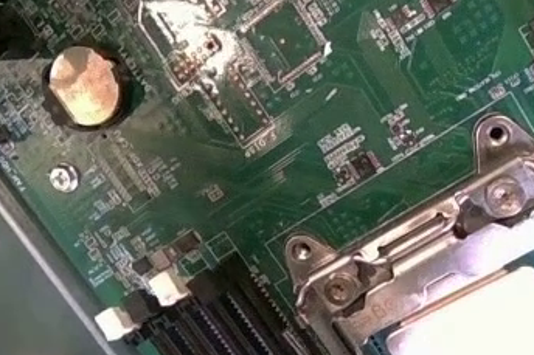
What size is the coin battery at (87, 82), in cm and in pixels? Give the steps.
Real size: about 2.1 cm
Opposite edges: (65, 48), (114, 121)
Apparent size = sqrt((114 - 65)^2 + (121 - 48)^2) = 88 px
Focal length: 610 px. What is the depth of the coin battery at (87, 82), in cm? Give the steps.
Depth = focal length * real size / apparent size = 610 * 2.1 / 88 = 14.6 cm
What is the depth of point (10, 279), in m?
0.162
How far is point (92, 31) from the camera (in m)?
0.154
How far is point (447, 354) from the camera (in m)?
0.152
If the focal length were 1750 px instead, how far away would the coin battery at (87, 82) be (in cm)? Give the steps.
Depth = focal length * real size / apparent size = 1750 * 2.1 / 88 = 41.8 cm
